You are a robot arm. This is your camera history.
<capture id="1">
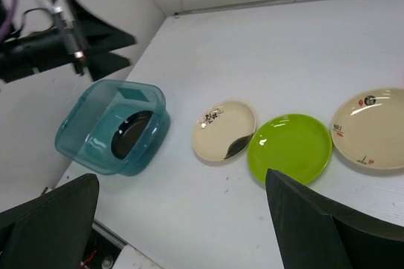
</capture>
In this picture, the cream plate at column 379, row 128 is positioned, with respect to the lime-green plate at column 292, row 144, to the right.
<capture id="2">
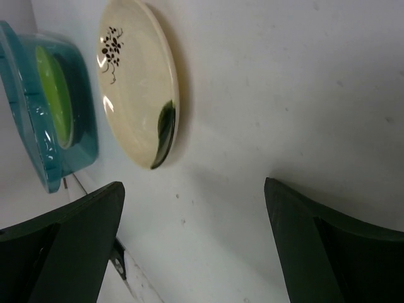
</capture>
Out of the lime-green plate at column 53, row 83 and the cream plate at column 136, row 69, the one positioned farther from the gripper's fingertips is the lime-green plate.
